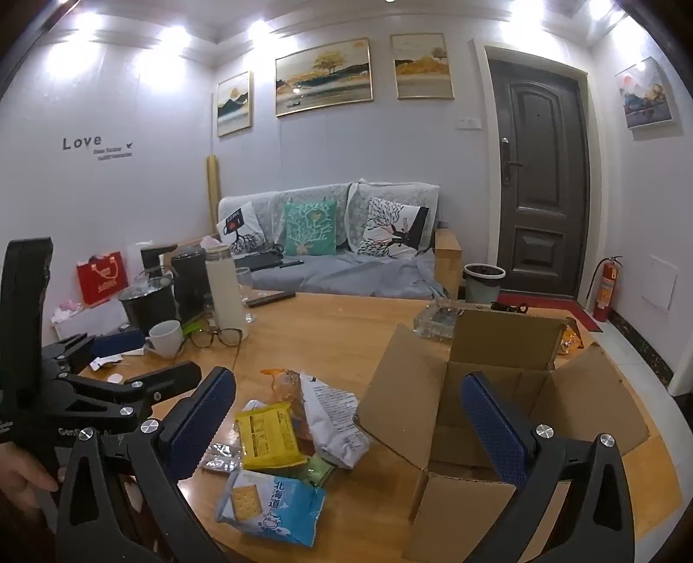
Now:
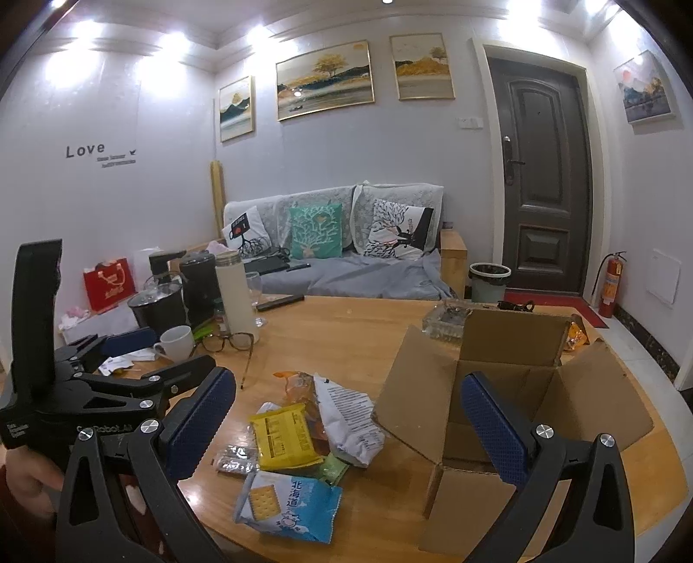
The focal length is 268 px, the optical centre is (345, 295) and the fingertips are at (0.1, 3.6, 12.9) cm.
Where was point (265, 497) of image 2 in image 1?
[247, 497]
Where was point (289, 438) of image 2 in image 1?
[273, 437]
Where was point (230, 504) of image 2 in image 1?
[213, 503]
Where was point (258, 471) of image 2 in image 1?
[241, 470]
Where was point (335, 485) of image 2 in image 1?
[318, 487]
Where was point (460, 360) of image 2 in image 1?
[450, 361]
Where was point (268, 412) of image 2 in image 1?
[253, 410]
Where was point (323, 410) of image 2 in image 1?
[309, 409]
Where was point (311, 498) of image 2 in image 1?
[293, 500]
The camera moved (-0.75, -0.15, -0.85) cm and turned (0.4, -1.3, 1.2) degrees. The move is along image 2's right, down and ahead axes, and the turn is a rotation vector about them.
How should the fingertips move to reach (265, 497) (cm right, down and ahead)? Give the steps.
In image 1: (247, 497)
Lens distortion: too large to triangulate
Depth by eye: about 20.5 cm
Right of the camera: about -8.1 cm
Down from the camera: about 20.6 cm
Offset = (right, down, depth) - fingertips = (-8.1, 20.6, 20.5) - (0.1, 3.6, 12.9) = (-8.2, 17.0, 7.6) cm
If I closed now, would that point be between the fingertips? no
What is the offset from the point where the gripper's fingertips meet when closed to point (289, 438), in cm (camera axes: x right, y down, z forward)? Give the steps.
In image 1: (273, 437)
Lens distortion: too large to triangulate
Depth by eye: about 28.9 cm
Right of the camera: about -6.9 cm
Down from the camera: about 17.4 cm
Offset = (right, down, depth) - fingertips = (-6.9, 17.4, 28.9) - (0.1, 3.6, 12.9) = (-7.0, 13.8, 16.0) cm
If I closed now, would that point be between the fingertips? no
